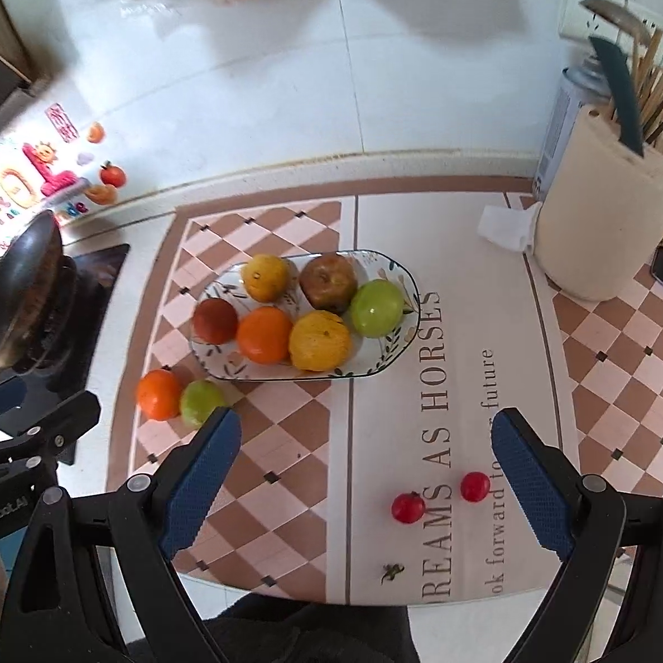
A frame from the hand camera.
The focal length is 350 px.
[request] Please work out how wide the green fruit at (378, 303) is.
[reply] 53 mm
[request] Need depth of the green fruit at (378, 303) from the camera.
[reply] 338 mm
